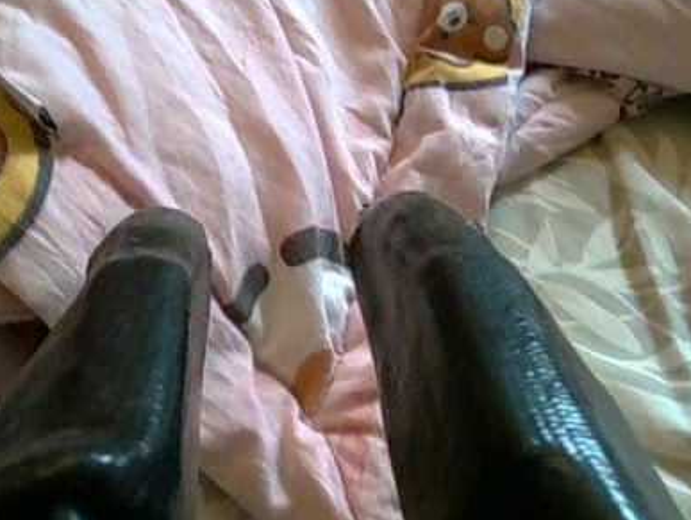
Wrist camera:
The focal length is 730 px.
From this vantage point, how far off is pixel (356, 261)? (in inches) Reply in plain English. The distance from the camera to pixel (356, 261) is 4.7 inches.
When you look at this photo, can you tell me which of the two, pixel (349, 372) or pixel (9, 134), is positioned farther away from the camera that took it? Reply in plain English. In terms of distance to the camera, between pixel (349, 372) and pixel (9, 134) the larger belongs to pixel (349, 372).
What's the distance from my viewpoint to pixel (65, 147)? (in inches) Reply in plain English. From the lens, pixel (65, 147) is about 8.1 inches away.
checking depth order, pixel (556, 159) or pixel (136, 168) nearer the camera? Reply in plain English. Comparing how far pixel (556, 159) and pixel (136, 168) are from the camera, the nearer is pixel (136, 168).
What's the 3D distance pixel (65, 147) to pixel (356, 261)? (in inches) Reply in plain English. The distance of pixel (65, 147) from pixel (356, 261) is about 4.9 inches.
Depth to pixel (293, 75), please. (in inches) Reply in plain English. In this image, the depth of pixel (293, 75) is roughly 11.0 inches.
Please give distance of pixel (9, 134) from pixel (136, 168). (in inches) Reply in plain English. The estimated distance from pixel (136, 168) to pixel (9, 134) is 1.5 inches.
How far is pixel (293, 75) located from pixel (556, 159)? (in inches) Reply in plain English. Taking depth into account, pixel (293, 75) and pixel (556, 159) are 5.4 inches apart.
